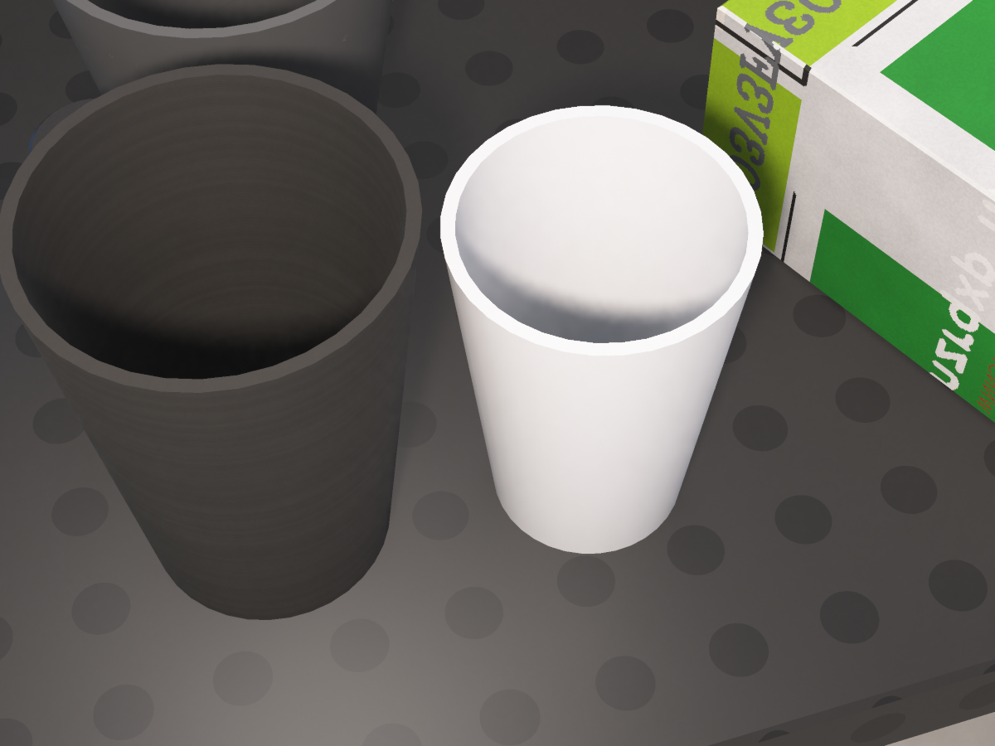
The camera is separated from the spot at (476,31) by 55cm.
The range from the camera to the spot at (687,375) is 38cm.
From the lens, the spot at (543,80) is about 54cm away.
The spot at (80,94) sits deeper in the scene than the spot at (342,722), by 11cm.
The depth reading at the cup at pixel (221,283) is 43cm.
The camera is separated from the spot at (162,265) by 42cm.
